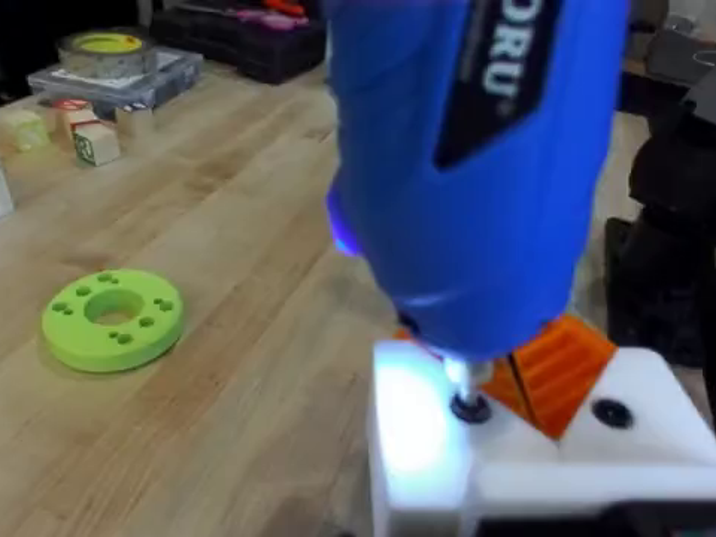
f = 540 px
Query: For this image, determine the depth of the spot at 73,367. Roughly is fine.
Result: 34 cm
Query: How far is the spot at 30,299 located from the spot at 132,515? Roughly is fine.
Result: 20 cm
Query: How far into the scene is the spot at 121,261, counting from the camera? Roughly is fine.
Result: 44 cm
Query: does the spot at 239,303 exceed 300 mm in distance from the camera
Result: yes
